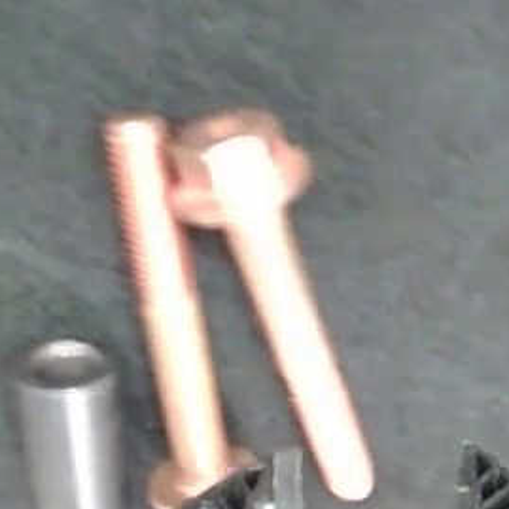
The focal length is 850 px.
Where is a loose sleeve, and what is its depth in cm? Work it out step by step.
Location: (72, 443)
Edge pixels: (24, 451), (119, 434)
Span in the image = sqrt((119 - 24)^2 + (451 - 434)^2) = 97 px
Actual span: about 1.8 cm
Distance from the camera = focal length * actual span / span in the image = 850 * 1.8 / 97 = 15.8 cm
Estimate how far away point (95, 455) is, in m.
0.157
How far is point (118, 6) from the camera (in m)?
0.119
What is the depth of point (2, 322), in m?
0.146
